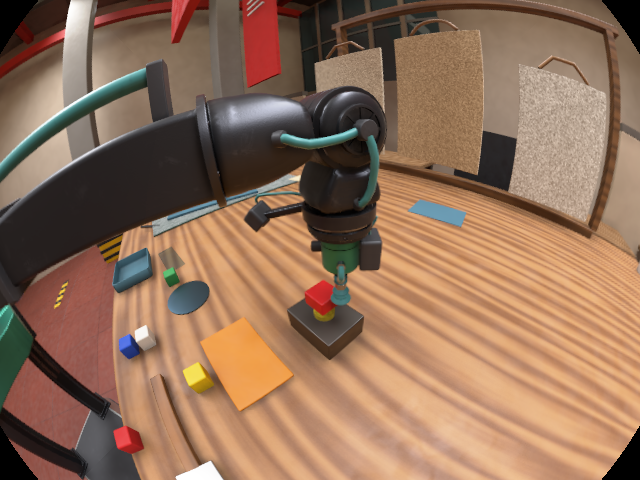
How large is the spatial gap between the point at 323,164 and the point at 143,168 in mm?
126

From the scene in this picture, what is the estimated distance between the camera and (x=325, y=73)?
102.1 cm

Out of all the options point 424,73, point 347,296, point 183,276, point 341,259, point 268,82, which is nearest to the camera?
point 341,259

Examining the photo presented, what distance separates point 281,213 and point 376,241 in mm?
98

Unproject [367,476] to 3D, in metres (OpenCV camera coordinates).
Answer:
(0.050, 0.249, 0.135)

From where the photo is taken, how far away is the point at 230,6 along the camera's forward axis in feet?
5.25

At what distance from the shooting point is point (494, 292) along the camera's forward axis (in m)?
0.34

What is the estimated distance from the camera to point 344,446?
0.17m

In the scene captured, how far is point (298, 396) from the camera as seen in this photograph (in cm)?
23.1

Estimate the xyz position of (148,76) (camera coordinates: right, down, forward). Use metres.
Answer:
(-0.108, -0.103, 0.083)

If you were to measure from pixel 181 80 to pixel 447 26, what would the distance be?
418.6cm

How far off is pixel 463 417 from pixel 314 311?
25.3cm

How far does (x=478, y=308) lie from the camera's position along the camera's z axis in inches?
12.39

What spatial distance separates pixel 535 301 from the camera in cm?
29.0

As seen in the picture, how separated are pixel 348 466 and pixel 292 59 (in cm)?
525.6

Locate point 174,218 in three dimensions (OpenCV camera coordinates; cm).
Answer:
(-57.6, -8.5, 75.1)

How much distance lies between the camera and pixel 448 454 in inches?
5.33

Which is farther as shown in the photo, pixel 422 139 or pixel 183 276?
pixel 422 139

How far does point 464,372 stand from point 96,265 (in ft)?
11.44

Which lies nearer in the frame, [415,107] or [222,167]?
[222,167]

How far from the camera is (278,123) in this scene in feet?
0.39

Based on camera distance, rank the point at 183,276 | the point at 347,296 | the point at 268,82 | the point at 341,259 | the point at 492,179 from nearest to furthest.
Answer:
the point at 341,259, the point at 347,296, the point at 183,276, the point at 492,179, the point at 268,82

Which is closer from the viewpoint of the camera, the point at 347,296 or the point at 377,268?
the point at 377,268
